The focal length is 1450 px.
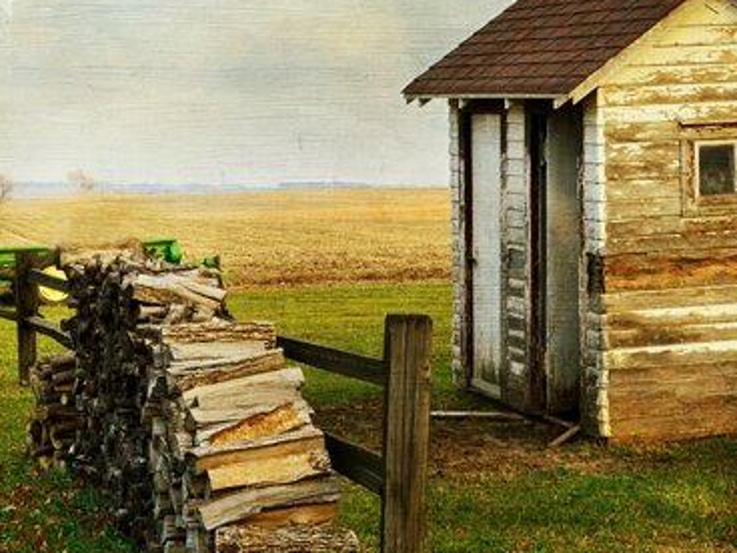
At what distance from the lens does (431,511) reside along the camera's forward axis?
1145 cm

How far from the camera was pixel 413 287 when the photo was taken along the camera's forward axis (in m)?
31.9

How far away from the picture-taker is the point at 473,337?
17141 mm

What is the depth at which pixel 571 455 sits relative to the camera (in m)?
13.8

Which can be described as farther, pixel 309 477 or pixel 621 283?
pixel 621 283

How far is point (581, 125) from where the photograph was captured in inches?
600

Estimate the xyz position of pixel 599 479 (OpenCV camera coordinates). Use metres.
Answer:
(2.01, 1.77, 12.72)

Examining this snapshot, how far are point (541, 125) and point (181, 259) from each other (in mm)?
13831

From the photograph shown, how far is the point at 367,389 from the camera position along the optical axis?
18202 millimetres

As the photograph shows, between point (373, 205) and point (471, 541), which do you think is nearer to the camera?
point (471, 541)

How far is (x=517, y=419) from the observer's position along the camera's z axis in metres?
15.6

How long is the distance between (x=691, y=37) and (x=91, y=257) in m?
6.36

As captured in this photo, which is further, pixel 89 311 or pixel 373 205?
pixel 373 205

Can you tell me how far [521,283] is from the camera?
15.7 metres

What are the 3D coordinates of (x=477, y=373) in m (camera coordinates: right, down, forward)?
(1.28, 1.14, 17.11)

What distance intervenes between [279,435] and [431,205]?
60983 mm

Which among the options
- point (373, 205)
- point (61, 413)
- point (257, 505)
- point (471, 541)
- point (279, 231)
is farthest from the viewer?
point (373, 205)

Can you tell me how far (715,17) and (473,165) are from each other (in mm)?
3461

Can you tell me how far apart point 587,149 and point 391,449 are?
275 inches

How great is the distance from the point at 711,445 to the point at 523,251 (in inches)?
112

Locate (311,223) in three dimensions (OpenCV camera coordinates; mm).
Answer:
(-2265, -2105, 57455)

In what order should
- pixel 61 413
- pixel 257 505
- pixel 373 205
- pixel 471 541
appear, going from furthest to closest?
pixel 373 205 → pixel 61 413 → pixel 471 541 → pixel 257 505

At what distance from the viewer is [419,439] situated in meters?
7.99
